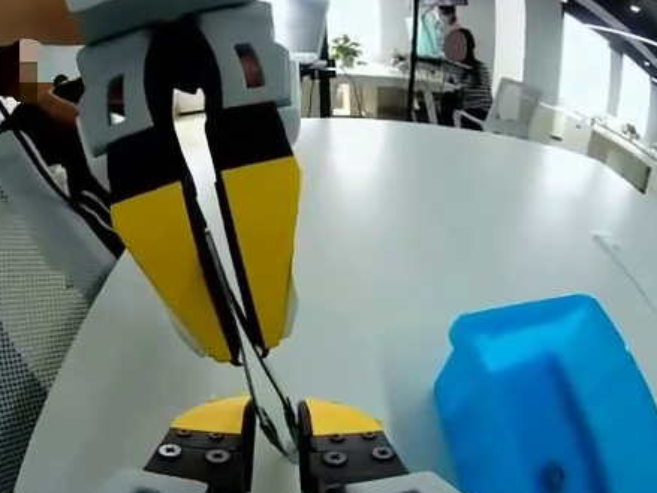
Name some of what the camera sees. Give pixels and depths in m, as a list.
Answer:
- blue container [478, 399]: 0.112 m
- table [443, 219]: 0.317 m

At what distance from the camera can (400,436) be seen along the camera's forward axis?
0.450 ft

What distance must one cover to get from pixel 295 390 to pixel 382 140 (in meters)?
0.48

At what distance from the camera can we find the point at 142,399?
137 mm

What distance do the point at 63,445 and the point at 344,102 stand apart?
12.765 ft

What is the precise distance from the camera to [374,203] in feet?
1.10

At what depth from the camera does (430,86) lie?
1.85 meters

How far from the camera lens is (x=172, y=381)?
151 mm

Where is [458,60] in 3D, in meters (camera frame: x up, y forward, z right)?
(1.193, 1.681, 0.891)

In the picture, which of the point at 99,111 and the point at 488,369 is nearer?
the point at 99,111

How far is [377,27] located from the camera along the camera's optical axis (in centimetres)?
316.8

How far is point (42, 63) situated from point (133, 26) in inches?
172.78

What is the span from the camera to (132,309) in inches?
7.48

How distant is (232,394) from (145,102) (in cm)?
14.4

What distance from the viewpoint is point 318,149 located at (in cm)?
47.7

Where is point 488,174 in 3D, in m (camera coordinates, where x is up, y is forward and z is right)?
(0.112, 0.445, 0.255)

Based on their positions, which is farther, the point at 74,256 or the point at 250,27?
the point at 74,256

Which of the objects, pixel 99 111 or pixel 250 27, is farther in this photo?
pixel 250 27
